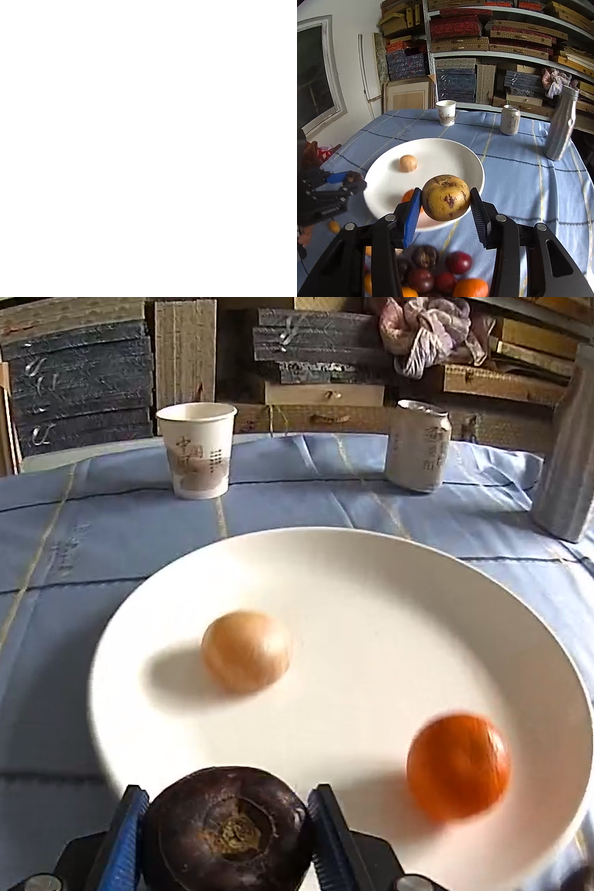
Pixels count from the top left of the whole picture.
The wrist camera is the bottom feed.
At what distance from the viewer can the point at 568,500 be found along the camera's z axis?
1.428 feet

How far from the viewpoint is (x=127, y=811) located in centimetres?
9.4

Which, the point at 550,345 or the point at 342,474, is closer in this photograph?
the point at 342,474

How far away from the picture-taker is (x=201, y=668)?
0.803 feet

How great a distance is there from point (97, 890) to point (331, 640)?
0.219m

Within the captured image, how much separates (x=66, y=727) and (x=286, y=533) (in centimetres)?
18.6

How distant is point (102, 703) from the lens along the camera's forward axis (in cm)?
18.6

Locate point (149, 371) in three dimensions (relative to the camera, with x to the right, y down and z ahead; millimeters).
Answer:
(-363, -610, 1125)

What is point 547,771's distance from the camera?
7.64 inches

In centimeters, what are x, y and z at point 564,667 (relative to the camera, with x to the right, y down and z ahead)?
(15.3, 3.4, 23.5)

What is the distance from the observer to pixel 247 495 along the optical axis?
45.1 centimetres

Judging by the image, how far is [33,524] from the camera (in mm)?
391

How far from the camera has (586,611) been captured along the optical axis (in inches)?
13.65

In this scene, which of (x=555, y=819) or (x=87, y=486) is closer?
(x=555, y=819)

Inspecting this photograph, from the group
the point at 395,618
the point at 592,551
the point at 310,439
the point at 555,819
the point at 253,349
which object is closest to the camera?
the point at 555,819

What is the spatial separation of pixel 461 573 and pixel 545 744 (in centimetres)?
12.9

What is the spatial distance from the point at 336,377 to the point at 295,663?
118.1cm
